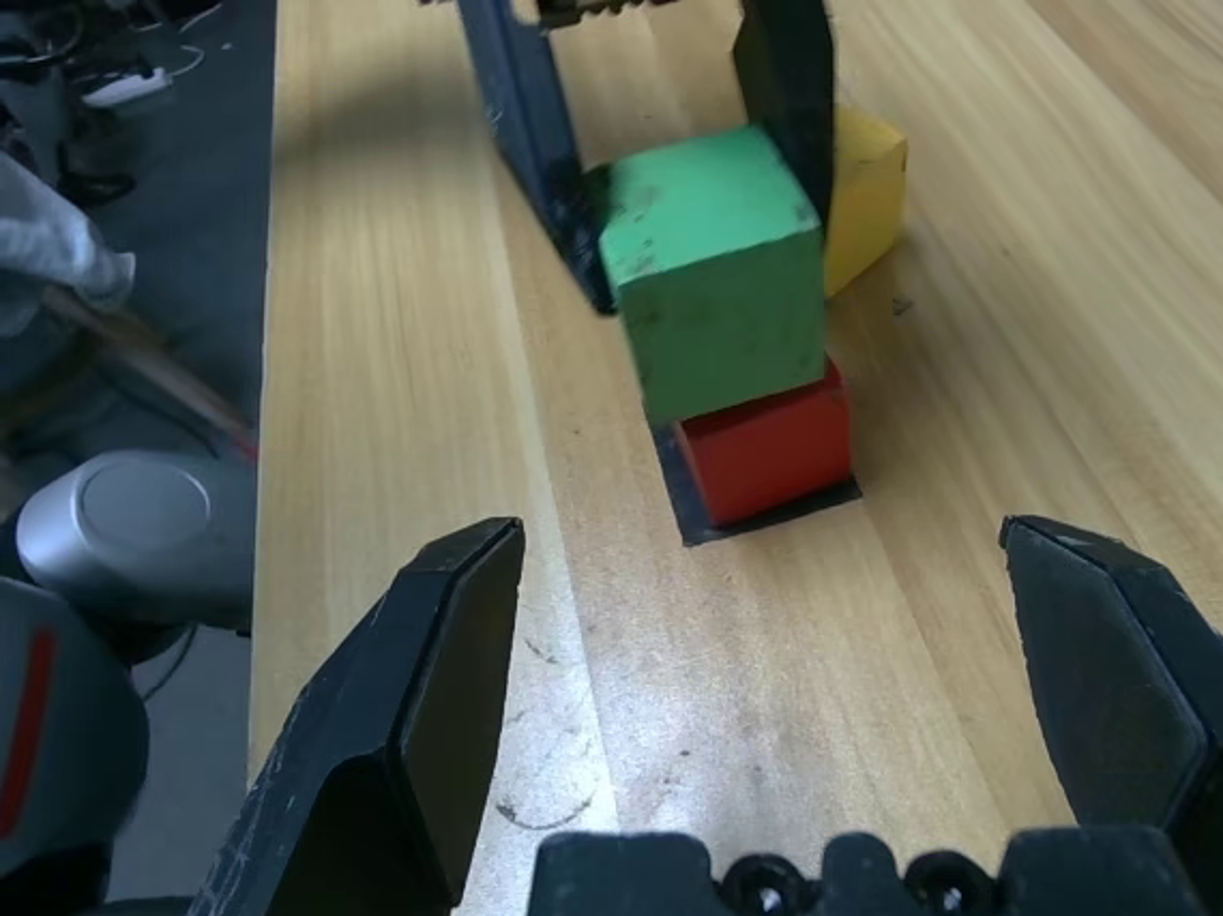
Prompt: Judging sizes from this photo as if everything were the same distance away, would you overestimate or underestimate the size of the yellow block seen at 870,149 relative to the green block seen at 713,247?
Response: Underestimate

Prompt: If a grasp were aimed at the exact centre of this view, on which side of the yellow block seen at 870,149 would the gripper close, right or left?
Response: Left

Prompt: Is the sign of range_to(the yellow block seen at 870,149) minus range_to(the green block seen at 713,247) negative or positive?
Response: Positive

